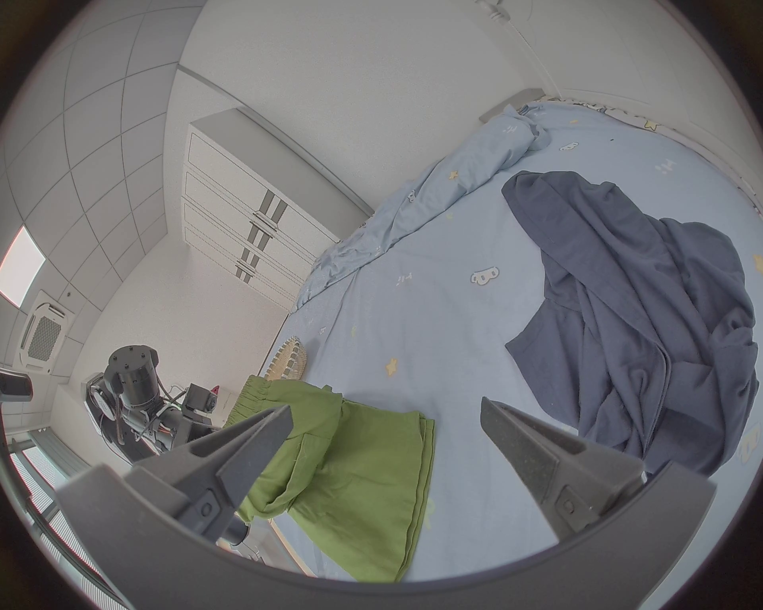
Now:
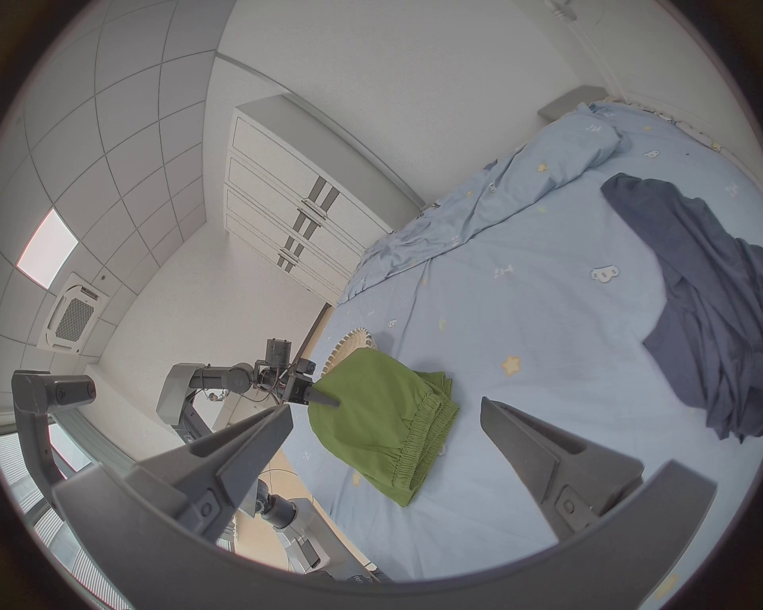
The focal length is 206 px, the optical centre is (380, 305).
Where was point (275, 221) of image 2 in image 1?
[231, 233]
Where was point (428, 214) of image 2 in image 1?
[367, 223]
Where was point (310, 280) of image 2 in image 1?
[268, 290]
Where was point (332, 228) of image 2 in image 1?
[283, 239]
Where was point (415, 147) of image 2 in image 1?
[361, 158]
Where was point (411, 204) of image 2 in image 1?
[360, 212]
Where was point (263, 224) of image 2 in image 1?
[219, 236]
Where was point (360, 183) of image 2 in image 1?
[308, 195]
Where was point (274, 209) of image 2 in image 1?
[228, 221]
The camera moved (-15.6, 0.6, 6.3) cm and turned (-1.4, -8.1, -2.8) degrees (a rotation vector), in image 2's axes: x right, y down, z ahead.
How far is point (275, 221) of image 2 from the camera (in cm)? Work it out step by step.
Match in image 1: (231, 233)
Lens distortion: too large to triangulate
Estimated depth ≈ 173.6 cm
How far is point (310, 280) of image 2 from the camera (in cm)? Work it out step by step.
Match in image 1: (268, 290)
Lens distortion: too large to triangulate
Estimated depth ≈ 241.0 cm
